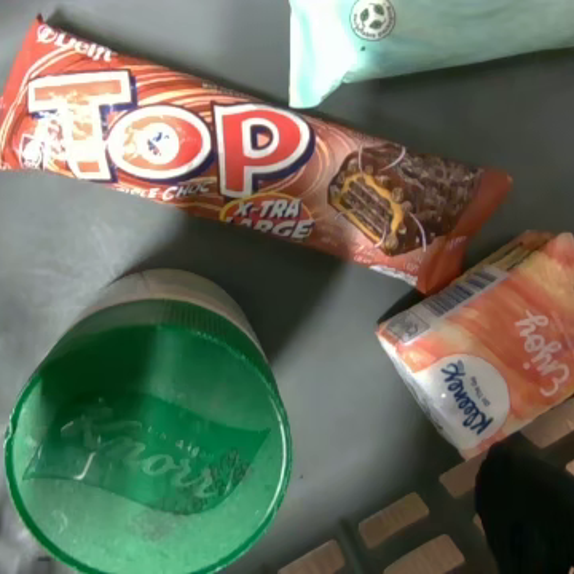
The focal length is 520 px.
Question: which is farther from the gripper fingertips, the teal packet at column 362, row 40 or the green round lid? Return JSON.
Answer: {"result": "teal packet"}

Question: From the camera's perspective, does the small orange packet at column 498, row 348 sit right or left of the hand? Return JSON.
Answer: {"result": "right"}

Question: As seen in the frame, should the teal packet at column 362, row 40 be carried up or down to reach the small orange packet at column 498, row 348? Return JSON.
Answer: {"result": "down"}

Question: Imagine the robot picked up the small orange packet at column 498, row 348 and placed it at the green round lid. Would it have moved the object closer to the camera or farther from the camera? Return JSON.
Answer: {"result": "closer"}

